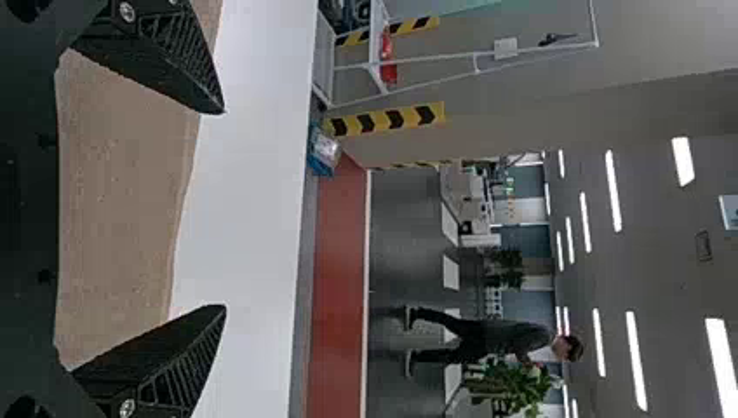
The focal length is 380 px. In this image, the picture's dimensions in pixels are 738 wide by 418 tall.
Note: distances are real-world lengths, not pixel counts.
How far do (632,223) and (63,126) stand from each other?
19.795 ft

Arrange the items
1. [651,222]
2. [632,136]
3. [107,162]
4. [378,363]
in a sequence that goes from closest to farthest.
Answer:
[107,162], [632,136], [378,363], [651,222]

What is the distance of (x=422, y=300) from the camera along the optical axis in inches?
194.95

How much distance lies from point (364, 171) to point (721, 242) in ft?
9.472

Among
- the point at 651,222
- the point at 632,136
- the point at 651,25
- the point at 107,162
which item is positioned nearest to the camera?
the point at 107,162

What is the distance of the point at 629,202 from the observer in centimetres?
509.7

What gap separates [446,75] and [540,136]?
2.473 ft

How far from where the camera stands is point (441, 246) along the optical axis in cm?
652.1

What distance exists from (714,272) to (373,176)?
9.649 feet

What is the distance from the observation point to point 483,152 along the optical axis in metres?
2.701

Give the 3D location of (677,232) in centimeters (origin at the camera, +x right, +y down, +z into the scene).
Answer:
(297.9, 24.6, 367.6)

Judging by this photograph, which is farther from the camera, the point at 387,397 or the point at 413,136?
the point at 387,397

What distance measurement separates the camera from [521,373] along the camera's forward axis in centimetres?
814.5

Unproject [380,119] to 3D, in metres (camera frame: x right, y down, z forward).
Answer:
(0.035, -0.548, 2.353)

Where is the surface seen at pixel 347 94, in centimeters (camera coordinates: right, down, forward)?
(-17.7, -72.5, 243.5)

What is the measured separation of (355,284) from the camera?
2933mm

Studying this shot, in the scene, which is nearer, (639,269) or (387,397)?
(387,397)

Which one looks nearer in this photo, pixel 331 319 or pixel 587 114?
pixel 587 114

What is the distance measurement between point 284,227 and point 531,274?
10.548 metres

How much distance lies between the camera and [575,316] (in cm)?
873.2

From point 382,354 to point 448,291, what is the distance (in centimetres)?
368.7

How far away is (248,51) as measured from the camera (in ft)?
1.638

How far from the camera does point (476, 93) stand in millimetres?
2153
